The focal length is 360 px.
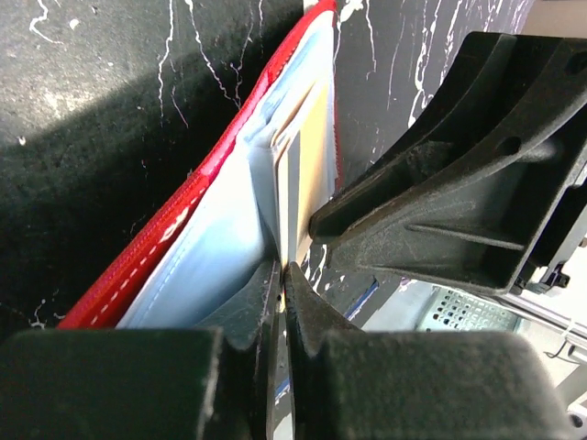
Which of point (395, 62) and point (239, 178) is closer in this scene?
point (239, 178)

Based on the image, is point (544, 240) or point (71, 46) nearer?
point (71, 46)

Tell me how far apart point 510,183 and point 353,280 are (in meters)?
0.19

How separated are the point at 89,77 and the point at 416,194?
117mm

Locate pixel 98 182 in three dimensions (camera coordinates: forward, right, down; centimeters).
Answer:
(10.1, -5.3, -1.1)

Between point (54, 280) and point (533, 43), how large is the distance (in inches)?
7.74

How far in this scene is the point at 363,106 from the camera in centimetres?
20.8

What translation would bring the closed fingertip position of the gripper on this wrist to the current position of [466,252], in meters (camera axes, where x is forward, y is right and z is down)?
(0.012, 0.083, -0.005)

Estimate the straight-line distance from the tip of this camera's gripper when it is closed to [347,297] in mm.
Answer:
193

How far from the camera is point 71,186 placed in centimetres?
9.5

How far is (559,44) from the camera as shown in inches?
5.09

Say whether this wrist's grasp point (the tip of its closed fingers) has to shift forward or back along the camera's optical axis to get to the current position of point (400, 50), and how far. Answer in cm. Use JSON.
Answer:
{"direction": "forward", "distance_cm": 6.8}

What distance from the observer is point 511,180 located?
146mm

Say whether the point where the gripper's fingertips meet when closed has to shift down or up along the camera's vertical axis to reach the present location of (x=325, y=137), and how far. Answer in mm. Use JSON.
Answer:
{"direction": "up", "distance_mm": 55}

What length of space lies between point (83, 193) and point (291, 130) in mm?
63

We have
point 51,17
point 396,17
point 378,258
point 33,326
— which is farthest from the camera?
point 396,17

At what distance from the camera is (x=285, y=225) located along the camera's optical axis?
12.6 cm

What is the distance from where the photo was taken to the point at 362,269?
6.01 inches

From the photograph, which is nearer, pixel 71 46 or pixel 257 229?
pixel 71 46

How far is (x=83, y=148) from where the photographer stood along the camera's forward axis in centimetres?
9.4

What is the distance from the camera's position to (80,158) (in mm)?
94

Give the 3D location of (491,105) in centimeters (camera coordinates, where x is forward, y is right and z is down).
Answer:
(16.4, 9.4, -5.4)

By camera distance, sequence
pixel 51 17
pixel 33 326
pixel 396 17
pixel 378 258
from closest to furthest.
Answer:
pixel 51 17 → pixel 33 326 → pixel 378 258 → pixel 396 17

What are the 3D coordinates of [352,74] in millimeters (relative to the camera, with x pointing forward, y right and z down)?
(185, 34, -76)

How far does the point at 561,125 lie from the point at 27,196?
0.543 feet

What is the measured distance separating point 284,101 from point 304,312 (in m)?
0.07

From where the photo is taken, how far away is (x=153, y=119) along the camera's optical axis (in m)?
0.11
